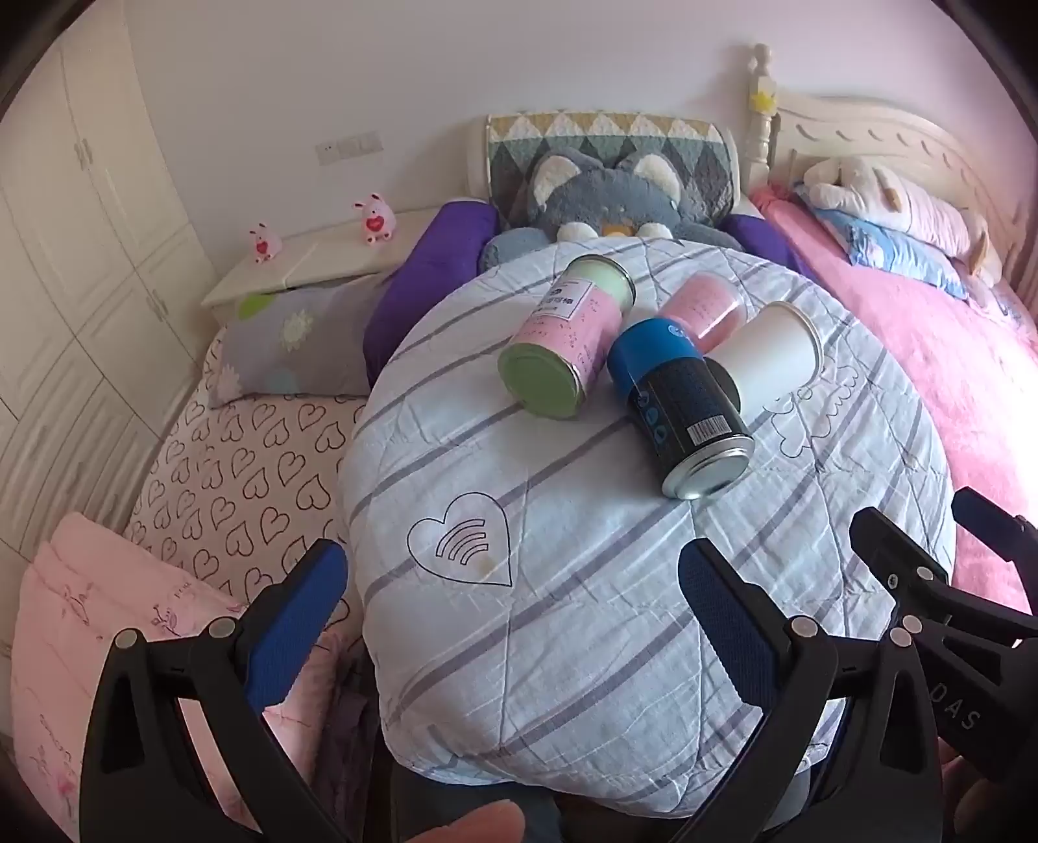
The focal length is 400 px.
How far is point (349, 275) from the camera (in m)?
1.03
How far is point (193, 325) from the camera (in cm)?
138.8
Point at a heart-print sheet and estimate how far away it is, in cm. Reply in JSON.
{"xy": [535, 642], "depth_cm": 19.5}
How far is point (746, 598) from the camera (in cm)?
7.6
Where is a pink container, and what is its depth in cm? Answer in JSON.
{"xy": [708, 305], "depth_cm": 27.8}
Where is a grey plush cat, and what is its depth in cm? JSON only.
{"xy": [578, 200], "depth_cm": 82.2}
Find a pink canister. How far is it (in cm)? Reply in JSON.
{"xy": [553, 361], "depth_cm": 25.0}
